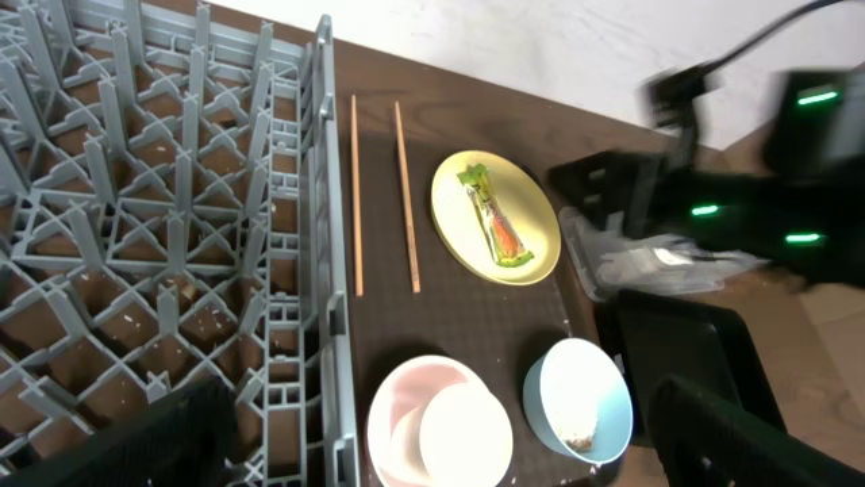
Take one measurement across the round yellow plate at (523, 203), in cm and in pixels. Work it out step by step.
True span ≈ 18.6 cm
Edge pixels: (440, 165), (548, 273)
Span in pixels = √((548 − 440)² + (273 − 165)²) = 153 px
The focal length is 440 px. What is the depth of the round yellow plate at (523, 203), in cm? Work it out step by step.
Distance from the camera = focal length × true span / span in pixels = 440 × 18.6 / 153 = 53.5 cm
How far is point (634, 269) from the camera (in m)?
0.531
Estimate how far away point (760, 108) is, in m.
0.865
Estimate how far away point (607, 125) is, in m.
0.800
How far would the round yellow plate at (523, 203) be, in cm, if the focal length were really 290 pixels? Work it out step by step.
Distance from the camera = focal length × true span / span in pixels = 290 × 18.6 / 153 = 35.3 cm
